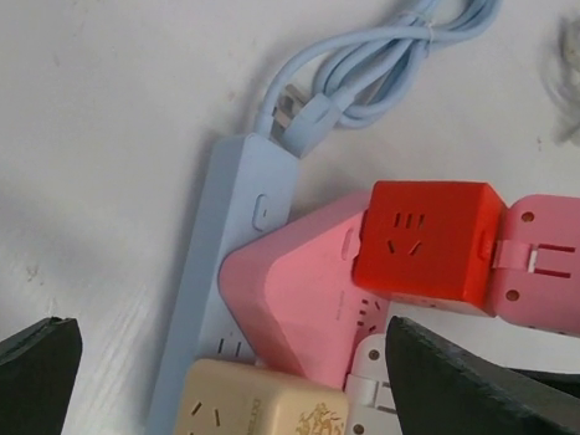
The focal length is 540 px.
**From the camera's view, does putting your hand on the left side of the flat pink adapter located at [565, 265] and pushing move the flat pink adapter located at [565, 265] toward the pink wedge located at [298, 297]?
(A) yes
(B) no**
(B)

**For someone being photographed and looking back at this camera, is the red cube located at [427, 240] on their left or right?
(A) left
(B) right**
(A)

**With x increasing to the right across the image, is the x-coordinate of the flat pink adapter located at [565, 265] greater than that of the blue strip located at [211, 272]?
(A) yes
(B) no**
(A)

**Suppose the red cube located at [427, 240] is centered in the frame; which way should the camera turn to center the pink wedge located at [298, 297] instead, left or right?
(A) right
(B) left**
(B)

